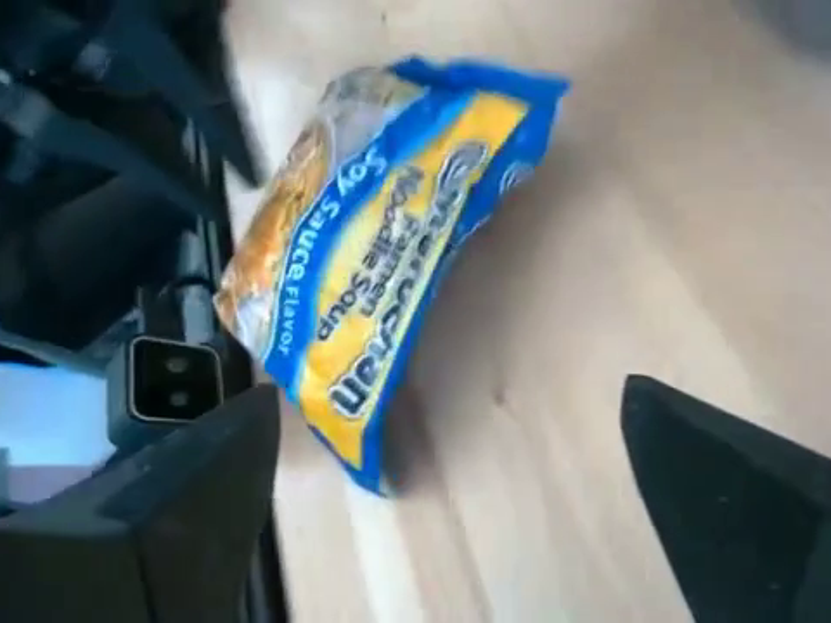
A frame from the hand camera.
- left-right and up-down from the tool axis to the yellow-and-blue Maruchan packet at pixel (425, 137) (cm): 0.2 to the left, 4.6 up
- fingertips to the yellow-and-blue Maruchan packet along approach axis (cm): 8.2
